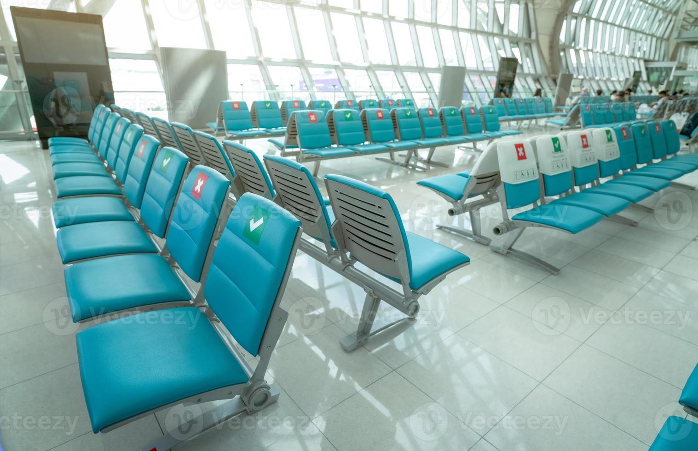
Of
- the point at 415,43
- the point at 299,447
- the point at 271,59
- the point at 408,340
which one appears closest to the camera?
the point at 299,447

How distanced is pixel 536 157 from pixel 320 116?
2.54 metres

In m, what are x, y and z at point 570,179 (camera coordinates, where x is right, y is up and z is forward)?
(1.84, 0.38, 3.16)

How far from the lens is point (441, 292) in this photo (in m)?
2.38

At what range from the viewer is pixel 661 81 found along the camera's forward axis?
2527 cm

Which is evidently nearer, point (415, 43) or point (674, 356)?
point (674, 356)

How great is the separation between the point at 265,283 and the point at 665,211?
4712mm

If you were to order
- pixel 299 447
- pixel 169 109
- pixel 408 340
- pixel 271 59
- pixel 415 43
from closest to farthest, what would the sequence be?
pixel 299 447, pixel 408 340, pixel 169 109, pixel 271 59, pixel 415 43

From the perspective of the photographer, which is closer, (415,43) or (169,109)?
(169,109)

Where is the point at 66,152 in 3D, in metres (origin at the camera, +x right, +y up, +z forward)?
(-2.75, 0.71, 3.71)

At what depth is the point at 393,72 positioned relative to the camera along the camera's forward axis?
461 inches

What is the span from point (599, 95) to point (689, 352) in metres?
14.1

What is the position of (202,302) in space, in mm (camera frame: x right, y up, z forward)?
(-570, -298, 1481)

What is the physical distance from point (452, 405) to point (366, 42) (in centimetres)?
1132

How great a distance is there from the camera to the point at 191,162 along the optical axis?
11.6 ft

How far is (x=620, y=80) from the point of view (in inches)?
919

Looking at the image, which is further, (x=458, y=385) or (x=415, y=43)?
(x=415, y=43)

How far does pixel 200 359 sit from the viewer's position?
1121 millimetres

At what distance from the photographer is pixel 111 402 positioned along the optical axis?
948 millimetres

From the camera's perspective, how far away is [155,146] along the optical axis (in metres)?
2.15

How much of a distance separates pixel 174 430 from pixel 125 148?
6.79ft

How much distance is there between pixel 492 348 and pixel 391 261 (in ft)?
2.34

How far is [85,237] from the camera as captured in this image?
74.0 inches
